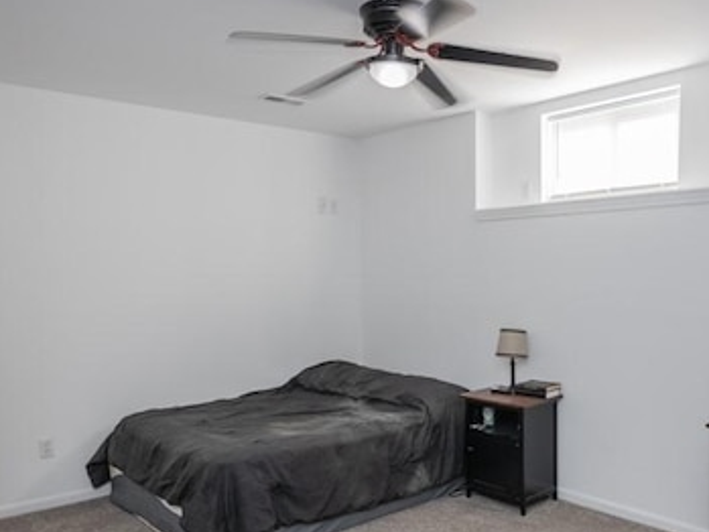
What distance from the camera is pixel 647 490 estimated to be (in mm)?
3454

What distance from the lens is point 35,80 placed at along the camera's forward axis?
3879mm

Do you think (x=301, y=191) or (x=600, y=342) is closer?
(x=600, y=342)

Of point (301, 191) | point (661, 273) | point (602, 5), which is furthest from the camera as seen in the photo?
point (301, 191)

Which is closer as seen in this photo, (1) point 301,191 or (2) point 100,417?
(2) point 100,417

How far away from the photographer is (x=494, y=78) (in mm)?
3553

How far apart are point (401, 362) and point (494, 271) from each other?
3.89 feet

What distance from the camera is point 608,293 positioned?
367cm

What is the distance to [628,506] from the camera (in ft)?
11.6

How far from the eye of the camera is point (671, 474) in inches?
132

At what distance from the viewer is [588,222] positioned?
12.4ft

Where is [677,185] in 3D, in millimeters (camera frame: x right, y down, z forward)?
(1781, -441, 3465)

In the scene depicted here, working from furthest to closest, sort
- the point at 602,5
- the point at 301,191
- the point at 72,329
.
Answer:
the point at 301,191
the point at 72,329
the point at 602,5

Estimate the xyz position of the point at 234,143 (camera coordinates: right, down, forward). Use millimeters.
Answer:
(-841, -873, 4857)

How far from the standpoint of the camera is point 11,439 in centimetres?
396

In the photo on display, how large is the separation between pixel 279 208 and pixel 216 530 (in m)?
2.63

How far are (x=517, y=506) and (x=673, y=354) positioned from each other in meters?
1.28

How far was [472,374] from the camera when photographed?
177 inches

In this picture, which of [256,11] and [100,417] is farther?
[100,417]

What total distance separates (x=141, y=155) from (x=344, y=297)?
1.90 meters

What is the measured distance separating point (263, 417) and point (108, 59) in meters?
2.17

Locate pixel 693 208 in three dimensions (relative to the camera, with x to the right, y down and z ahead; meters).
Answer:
(1.78, -0.30, 3.28)

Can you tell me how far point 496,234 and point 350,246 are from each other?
5.00ft
